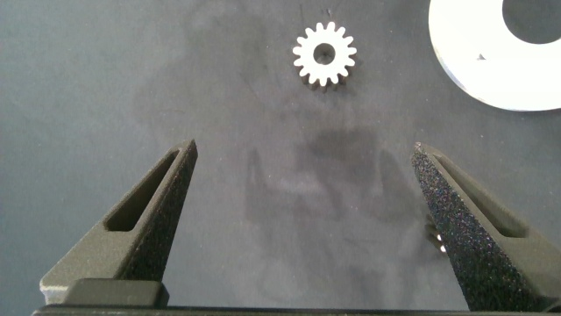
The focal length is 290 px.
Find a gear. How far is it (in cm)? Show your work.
Position in the image: (324, 51)
Edge pixels: (316, 28), (333, 83)
Span in the image = √((333 − 316)² + (83 − 28)²) = 58 px
Physical span ≈ 3.9 cm
Distance from the camera = focal length × physical span ÷ span in the image = 290 × 3.9 ÷ 58 = 19.5 cm
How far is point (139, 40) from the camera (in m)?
0.23
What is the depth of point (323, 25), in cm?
21.3
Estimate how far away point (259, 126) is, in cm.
22.5
